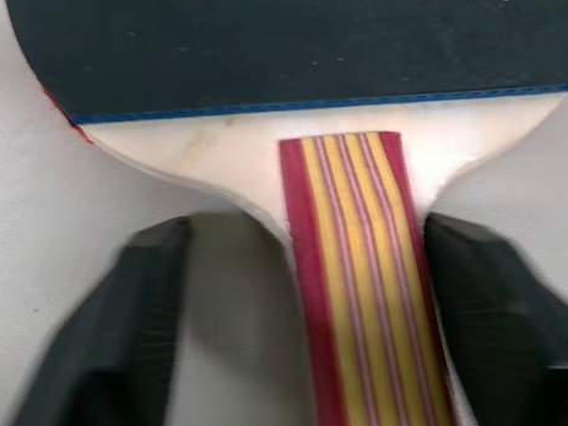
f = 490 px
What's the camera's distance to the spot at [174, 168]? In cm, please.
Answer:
9.6
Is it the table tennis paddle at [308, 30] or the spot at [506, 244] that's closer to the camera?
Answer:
spot at [506, 244]
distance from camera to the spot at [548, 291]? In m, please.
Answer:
0.075
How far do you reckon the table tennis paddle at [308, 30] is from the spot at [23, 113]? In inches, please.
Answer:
2.6
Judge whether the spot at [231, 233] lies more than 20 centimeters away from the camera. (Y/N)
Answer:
N.
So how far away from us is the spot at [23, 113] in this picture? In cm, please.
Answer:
10.4
